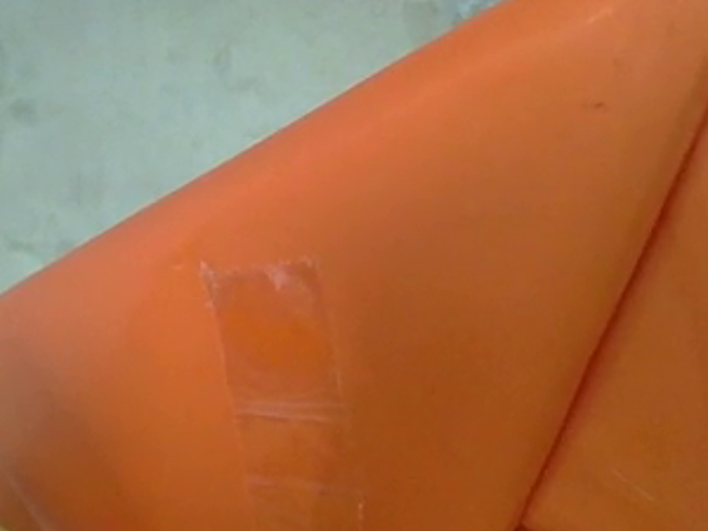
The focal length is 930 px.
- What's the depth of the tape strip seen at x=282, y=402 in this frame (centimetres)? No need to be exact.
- approx. 9 centimetres
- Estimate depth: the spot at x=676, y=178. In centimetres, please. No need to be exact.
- approx. 6 centimetres
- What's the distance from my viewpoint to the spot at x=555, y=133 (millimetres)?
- approx. 67 millimetres
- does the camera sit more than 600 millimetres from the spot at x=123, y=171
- nope
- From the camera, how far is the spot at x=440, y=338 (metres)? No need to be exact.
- approx. 0.08 metres
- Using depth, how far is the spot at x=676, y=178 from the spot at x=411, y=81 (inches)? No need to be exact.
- approx. 1 inch
